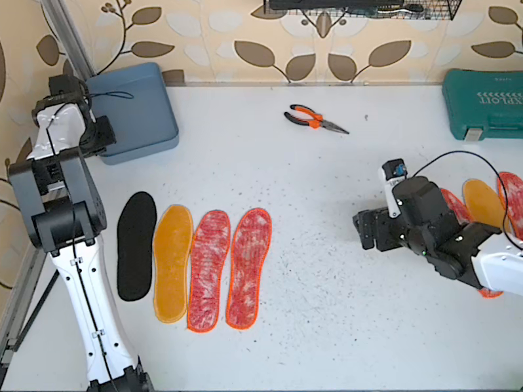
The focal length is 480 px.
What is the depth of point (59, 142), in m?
0.703
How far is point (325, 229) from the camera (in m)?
0.978
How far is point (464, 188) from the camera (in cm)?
103.1
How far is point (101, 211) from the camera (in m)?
0.701
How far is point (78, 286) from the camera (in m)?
0.654
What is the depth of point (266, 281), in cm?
90.9
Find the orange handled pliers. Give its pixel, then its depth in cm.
(316, 121), 114.3 cm
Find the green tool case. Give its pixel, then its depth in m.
(481, 104), 1.129 m
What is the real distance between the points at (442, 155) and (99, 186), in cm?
71.5
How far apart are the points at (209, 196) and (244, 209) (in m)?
0.084
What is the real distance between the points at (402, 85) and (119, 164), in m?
0.723
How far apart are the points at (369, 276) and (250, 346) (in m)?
0.255
